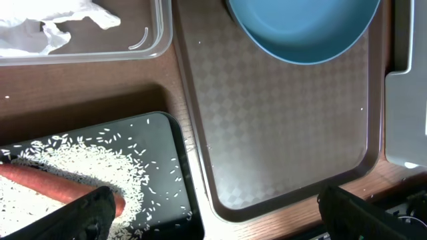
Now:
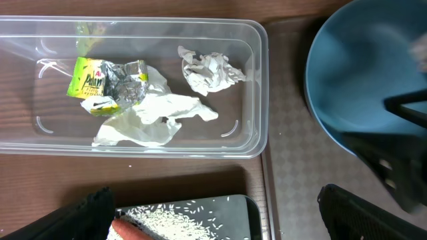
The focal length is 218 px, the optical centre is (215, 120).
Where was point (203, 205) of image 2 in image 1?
[120, 131]
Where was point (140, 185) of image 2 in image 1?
[30, 120]
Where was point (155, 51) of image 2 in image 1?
out of view
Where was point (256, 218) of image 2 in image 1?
[179, 136]
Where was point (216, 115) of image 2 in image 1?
[117, 20]
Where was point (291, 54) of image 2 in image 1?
out of view
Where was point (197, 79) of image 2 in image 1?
out of view
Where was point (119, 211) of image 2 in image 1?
[8, 155]
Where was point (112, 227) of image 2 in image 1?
[1, 174]
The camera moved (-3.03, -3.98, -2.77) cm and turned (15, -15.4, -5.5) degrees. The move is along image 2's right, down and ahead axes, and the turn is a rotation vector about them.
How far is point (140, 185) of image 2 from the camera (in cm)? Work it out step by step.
In image 1: (30, 120)
Lens distortion: small
With the camera's turn undone = (30, 120) rotated by (-15, 15.4, 5.5) degrees = (109, 161)
Disparity in x = 109 - 140 = -31 px
Pixels from centre = 109 - 215 = -106 px
Depth = (focal length × move right - pixels from centre × move ahead) / disparity = (218 × (-3.03) - (-106) × (-2.77)) / (-31) = (-660.54 - 293.62) / (-31) = -954.16 / (-31) = 30.8 cm
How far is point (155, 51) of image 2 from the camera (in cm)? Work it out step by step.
In image 1: out of view, so can't triangulate
Depth by eye ≈ 27.6 cm
